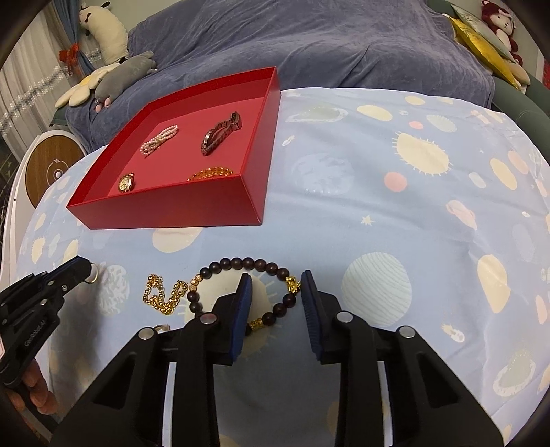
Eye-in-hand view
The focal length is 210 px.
The depth of the surface at <298, 118> is 23 cm.
From the surface at <427, 108> to the surface at <287, 199> it is 28 cm.
Going straight from the surface at <226, 369> to the surface at <169, 325> covers 5 cm.
Out of the surface at <390, 153> and the surface at <427, 108>, closest to the camera is the surface at <390, 153>.
Looking through the camera, the surface at <169, 325> is about 12 cm away.
The vector from the surface at <298, 118> to the surface at <390, 153> has a length of 11 cm.
Along the camera's viewing axis, the surface at <226, 369> is 10 cm out.
The surface at <287, 199> sits 16 cm from the camera.
